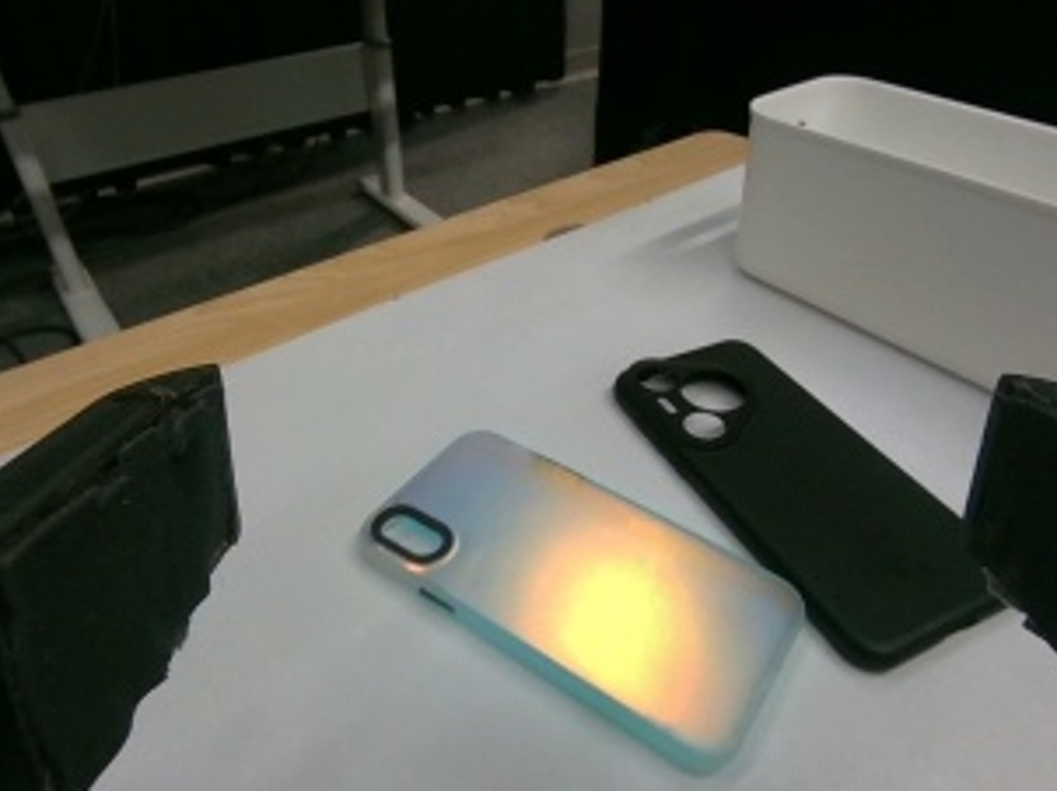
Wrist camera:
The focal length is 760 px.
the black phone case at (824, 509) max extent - 0.16 m
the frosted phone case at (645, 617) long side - 0.14 m
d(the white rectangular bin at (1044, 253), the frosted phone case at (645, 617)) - 0.22 m
